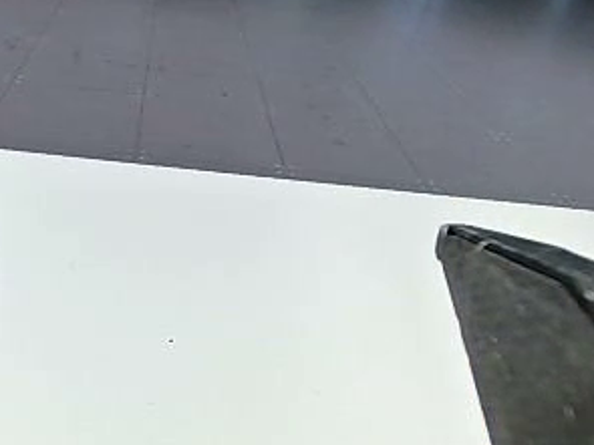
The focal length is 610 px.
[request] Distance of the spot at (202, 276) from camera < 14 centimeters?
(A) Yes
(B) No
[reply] B
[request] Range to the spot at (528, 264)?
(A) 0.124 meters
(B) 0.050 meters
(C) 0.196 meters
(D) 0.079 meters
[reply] D
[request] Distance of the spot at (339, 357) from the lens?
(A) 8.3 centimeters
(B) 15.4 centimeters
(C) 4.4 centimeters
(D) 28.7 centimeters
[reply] D
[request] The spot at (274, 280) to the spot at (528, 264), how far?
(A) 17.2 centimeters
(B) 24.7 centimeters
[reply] B
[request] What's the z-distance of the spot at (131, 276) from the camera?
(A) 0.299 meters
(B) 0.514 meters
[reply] A
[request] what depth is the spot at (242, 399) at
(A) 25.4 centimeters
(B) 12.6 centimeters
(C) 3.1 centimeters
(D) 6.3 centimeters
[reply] A
